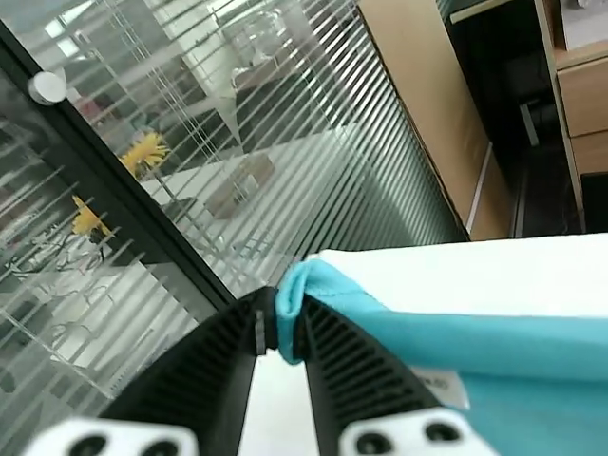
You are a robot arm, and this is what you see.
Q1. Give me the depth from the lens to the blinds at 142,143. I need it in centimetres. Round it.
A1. Maybe 71 centimetres.

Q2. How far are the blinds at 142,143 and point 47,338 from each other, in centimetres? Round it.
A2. 32 centimetres or so.

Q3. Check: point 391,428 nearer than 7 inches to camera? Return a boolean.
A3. true

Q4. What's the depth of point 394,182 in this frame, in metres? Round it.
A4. 1.34 metres.

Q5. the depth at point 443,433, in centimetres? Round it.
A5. About 7 centimetres.

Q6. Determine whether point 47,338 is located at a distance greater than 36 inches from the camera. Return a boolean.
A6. false

